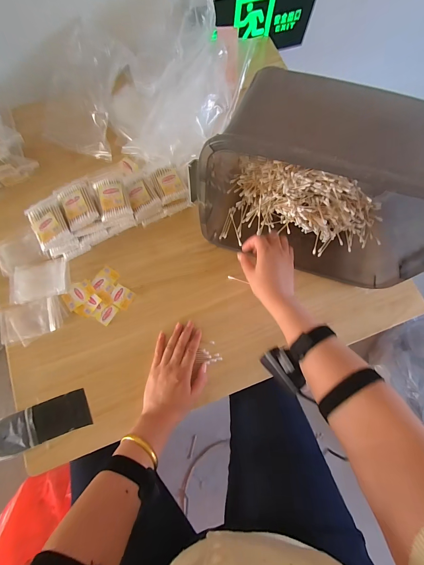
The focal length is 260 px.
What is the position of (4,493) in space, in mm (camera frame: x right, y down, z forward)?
(-854, 871, 1084)

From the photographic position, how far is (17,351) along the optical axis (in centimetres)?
47.3

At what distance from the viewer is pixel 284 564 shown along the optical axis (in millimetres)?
201

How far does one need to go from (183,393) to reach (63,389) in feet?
0.723

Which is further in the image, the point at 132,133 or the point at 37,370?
the point at 132,133

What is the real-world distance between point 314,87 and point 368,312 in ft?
1.270

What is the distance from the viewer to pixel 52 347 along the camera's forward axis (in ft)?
1.575

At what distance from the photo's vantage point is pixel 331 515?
38.8 centimetres

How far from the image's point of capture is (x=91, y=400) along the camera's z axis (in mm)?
465

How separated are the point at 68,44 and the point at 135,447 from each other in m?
0.761

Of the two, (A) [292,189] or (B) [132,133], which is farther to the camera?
(B) [132,133]

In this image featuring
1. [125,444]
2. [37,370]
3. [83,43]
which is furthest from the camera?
[83,43]

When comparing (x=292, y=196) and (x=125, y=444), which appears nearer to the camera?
(x=125, y=444)

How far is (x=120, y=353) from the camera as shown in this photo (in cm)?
48.7

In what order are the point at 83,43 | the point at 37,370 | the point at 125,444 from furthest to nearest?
1. the point at 83,43
2. the point at 37,370
3. the point at 125,444

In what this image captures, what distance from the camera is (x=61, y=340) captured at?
0.483 meters

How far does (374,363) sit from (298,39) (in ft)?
3.323

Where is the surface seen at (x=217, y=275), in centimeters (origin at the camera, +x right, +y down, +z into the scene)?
(1.2, -1.5, 52.6)

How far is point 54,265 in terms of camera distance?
0.508 metres

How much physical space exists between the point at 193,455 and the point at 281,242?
31.32 inches

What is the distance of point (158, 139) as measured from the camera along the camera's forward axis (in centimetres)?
51.6

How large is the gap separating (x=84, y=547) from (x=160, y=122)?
0.638 m

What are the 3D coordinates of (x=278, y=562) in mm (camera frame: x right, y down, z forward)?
(52, 218, 204)
